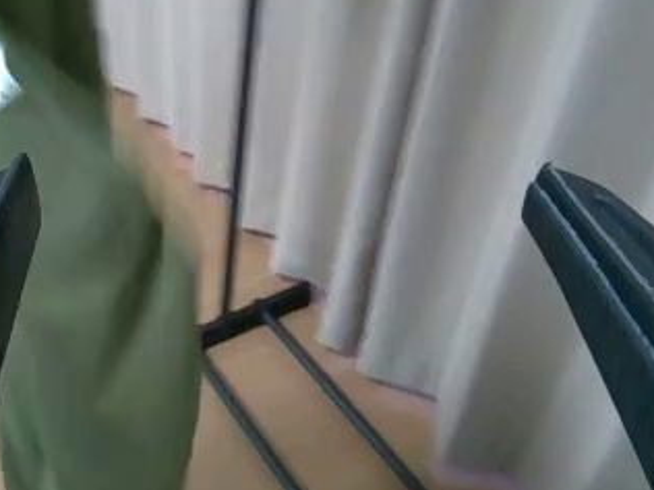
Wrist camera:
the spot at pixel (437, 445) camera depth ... 41.6 inches
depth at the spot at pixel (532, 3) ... 28.4 inches
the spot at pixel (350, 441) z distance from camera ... 41.3 inches
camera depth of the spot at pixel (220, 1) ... 44.2 inches
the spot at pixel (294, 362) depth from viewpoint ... 45.3 inches
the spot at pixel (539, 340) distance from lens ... 35.6 inches
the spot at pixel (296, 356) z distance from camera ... 45.4 inches
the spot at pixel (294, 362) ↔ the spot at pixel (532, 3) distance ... 26.7 inches
